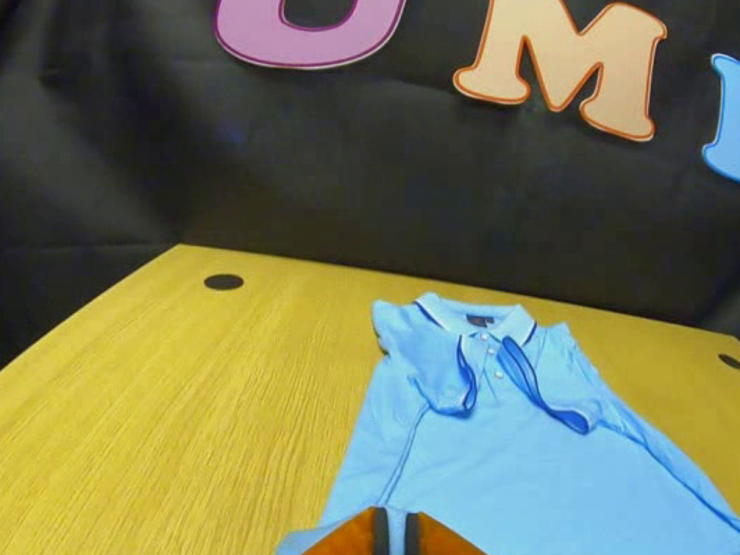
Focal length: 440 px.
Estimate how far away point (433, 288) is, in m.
0.645
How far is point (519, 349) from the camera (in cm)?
44.1
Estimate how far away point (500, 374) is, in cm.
44.3
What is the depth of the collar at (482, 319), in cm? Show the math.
Actual size ≈ 14.8 cm
Edge pixels: (420, 310), (535, 327)
Size in pixels = √((535 - 420)² + (327 - 310)²) = 116 px
Depth = focal length × actual size / size in pixels = 440 × 14.8 / 116 = 56.1 cm
